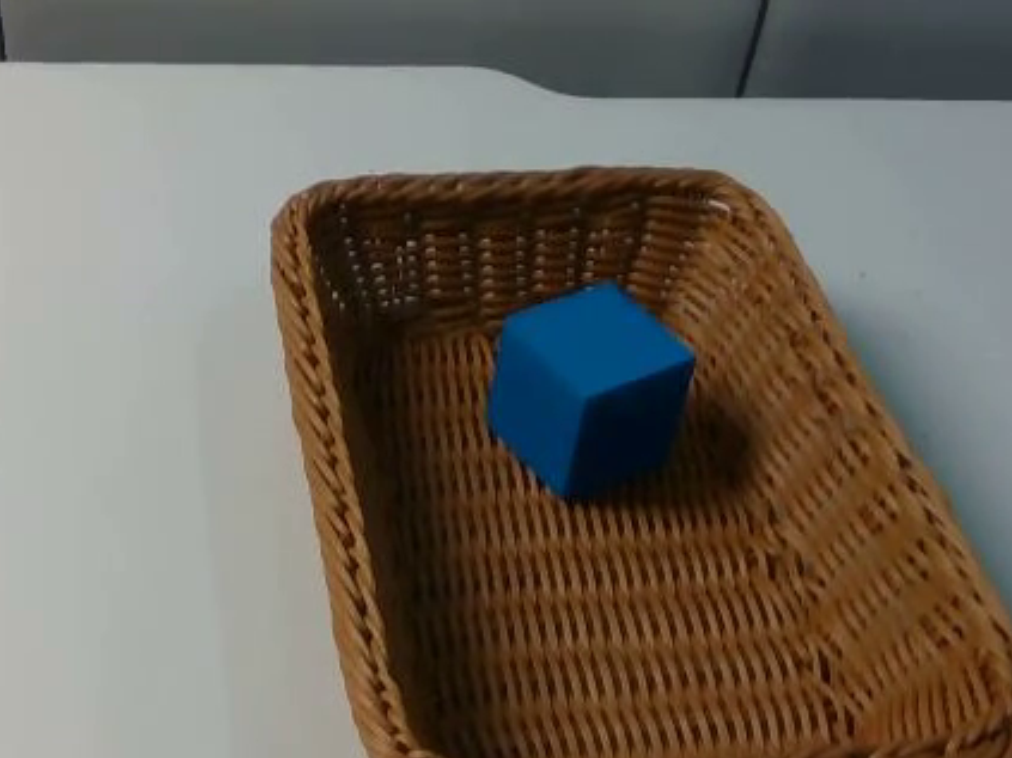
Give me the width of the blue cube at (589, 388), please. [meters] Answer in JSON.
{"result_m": 0.082}
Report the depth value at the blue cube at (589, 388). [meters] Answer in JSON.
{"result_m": 0.508}
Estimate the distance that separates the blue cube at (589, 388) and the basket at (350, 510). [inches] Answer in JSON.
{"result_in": 4.1}
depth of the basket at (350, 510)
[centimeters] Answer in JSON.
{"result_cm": 46.3}
